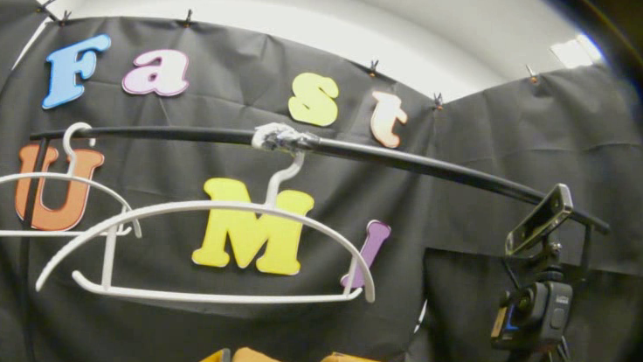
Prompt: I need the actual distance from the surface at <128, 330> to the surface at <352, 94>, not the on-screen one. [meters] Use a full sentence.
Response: The vector from the surface at <128, 330> to the surface at <352, 94> has a length of 1.124 meters.

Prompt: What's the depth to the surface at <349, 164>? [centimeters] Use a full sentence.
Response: The camera sees the surface at <349, 164> at a depth of 88.0 centimeters.

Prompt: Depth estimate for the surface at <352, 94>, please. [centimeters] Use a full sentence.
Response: The camera is separated from the surface at <352, 94> by 96.0 centimeters.

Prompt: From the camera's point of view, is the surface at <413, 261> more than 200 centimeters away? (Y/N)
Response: N.

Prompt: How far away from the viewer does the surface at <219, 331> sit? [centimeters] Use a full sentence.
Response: The range from the camera to the surface at <219, 331> is 64.8 centimeters.

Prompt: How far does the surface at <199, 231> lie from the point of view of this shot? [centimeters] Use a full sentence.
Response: The surface at <199, 231> lies at roughly 70.0 centimeters from the camera.

